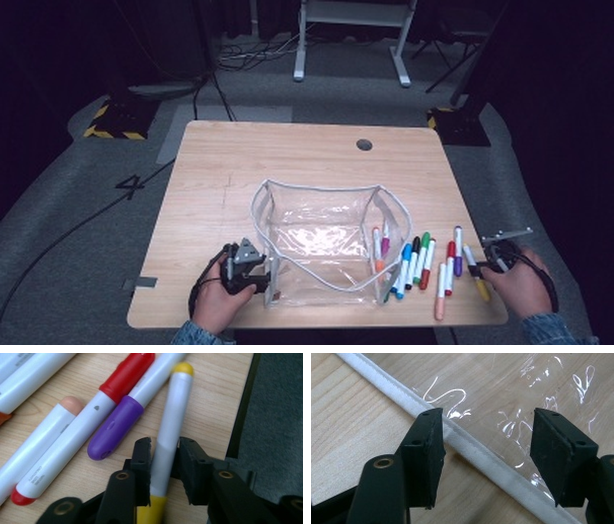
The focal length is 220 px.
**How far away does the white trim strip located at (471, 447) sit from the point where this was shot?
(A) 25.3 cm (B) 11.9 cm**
B

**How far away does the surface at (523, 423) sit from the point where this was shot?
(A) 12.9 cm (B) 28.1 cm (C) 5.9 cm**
A

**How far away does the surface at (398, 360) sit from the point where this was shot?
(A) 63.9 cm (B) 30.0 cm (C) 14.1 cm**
C

